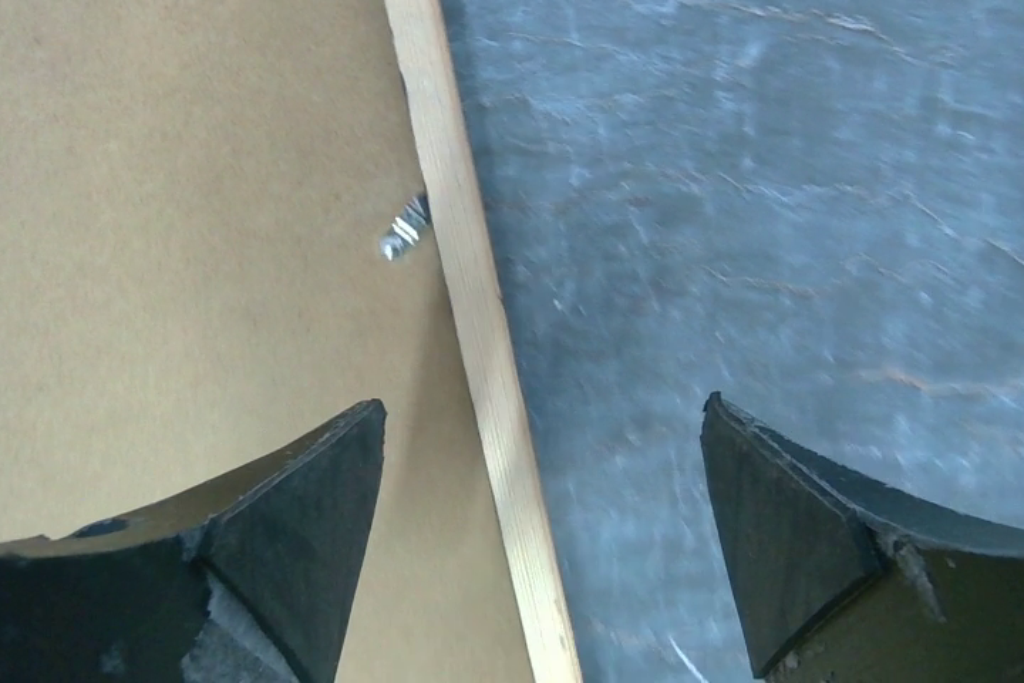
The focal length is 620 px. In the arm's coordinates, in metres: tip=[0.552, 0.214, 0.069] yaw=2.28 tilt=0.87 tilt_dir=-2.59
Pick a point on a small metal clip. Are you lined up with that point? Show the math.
Small metal clip: pixel (411, 224)
Where the gripper would land if it went straight down: (520, 394)
Error right in the image ≈ -0.032 m
Error up in the image ≈ 0.053 m
Image right, in the arm's axes = (cos(yaw), sin(yaw)) = (cos(2.28), sin(2.28)) = (-0.651, 0.759)
Image up, in the arm's axes = (-sin(yaw), cos(yaw)) = (-0.759, -0.651)
Move = error right · image right + error up · image up = -0.032 · (-0.651, 0.759) + 0.053 · (-0.759, -0.651) = (-0.019, -0.059) m
Target = tip + move = (0.552, 0.214) + (-0.019, -0.059) = (0.533, 0.155) m
Distance to move = √((-0.019)² + (-0.059)²) = 0.062 m
Lined up (within 0.02 m)? 0.062 ≥ 0.02, so no
